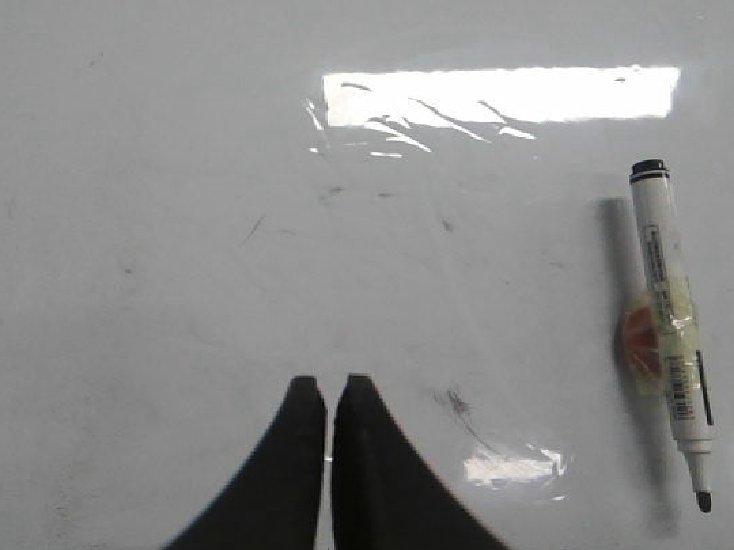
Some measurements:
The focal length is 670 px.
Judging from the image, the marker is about 0.139 m long.
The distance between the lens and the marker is 0.269 m.
